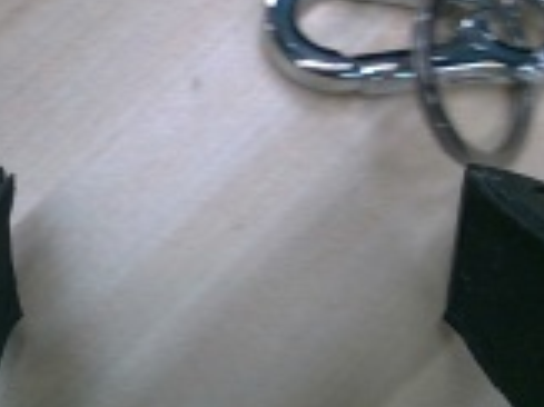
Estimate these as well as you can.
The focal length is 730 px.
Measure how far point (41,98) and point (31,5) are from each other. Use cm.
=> 1.7 centimetres
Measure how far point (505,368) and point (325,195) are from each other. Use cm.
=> 4.0 centimetres
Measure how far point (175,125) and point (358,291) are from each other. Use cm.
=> 3.9 centimetres
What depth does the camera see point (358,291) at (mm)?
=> 114 millimetres
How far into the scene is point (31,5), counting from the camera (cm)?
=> 11.7 centimetres
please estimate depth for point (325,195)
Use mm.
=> 117 millimetres
